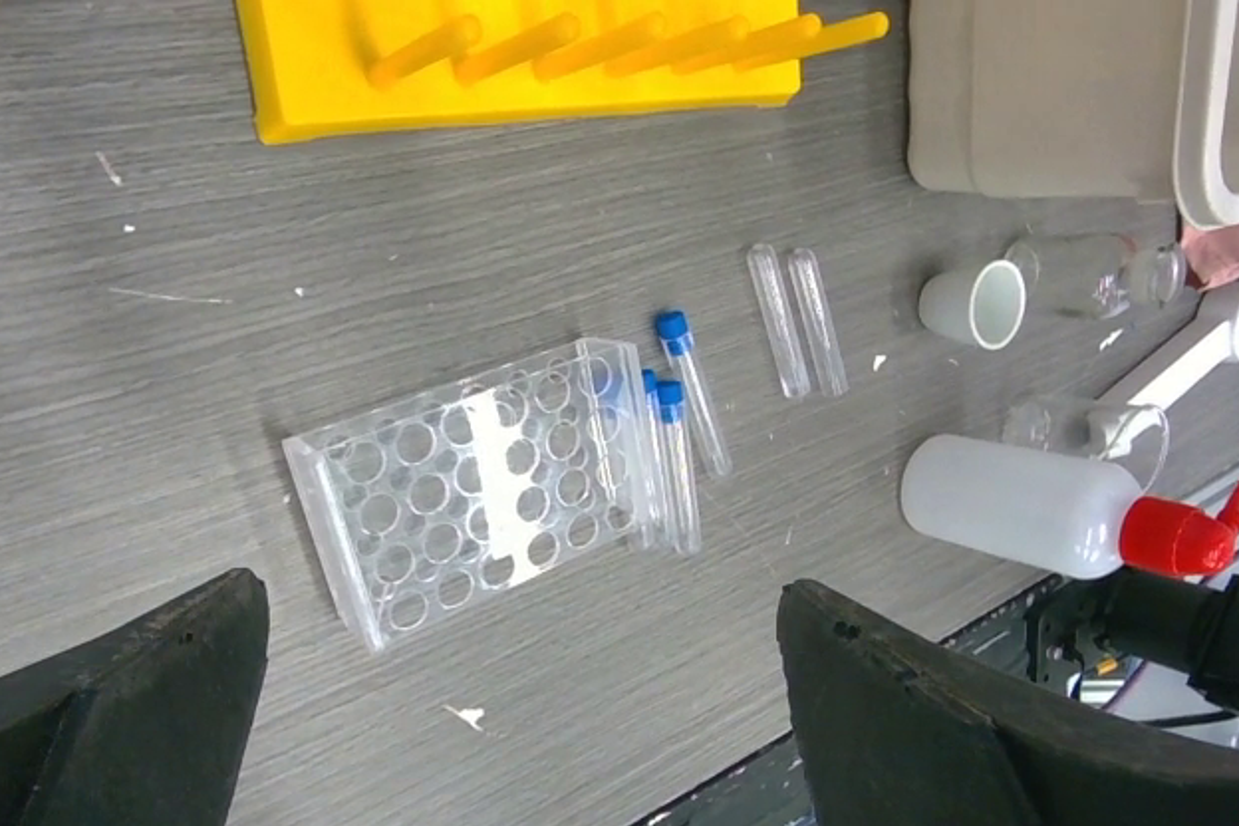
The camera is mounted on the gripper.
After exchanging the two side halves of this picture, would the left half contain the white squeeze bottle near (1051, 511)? yes
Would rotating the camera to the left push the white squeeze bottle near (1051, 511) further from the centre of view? yes
